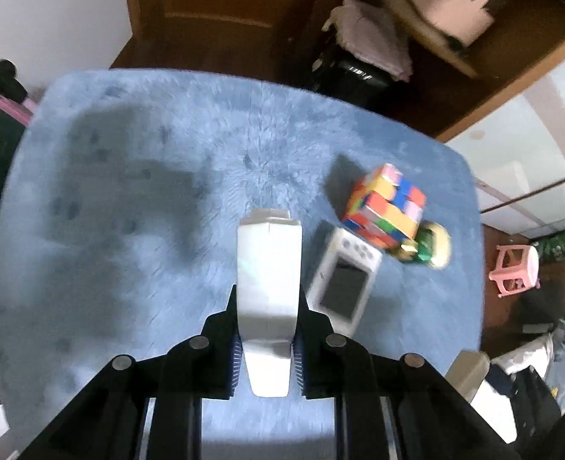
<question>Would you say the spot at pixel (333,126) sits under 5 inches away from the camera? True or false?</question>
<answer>False</answer>
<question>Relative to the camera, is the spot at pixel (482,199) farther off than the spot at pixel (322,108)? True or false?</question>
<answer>True</answer>
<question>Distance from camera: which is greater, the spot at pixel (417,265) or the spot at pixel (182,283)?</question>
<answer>The spot at pixel (417,265)</answer>
